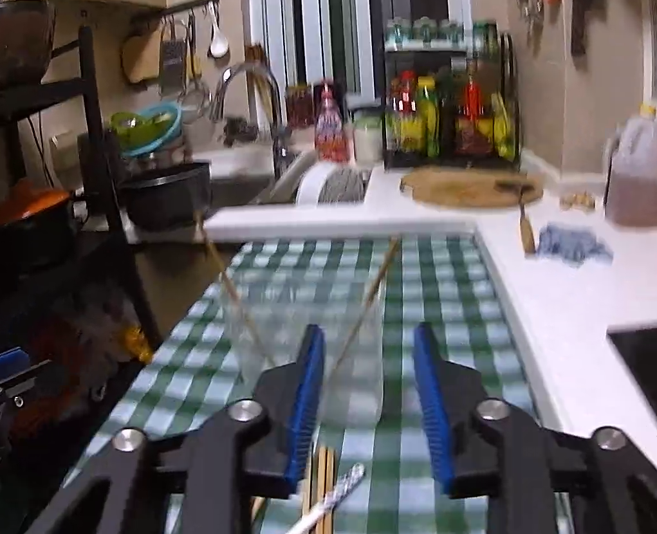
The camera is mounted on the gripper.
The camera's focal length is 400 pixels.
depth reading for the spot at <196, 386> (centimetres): 46
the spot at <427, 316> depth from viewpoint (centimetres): 55
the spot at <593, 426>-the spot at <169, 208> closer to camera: spot at <593, 426>
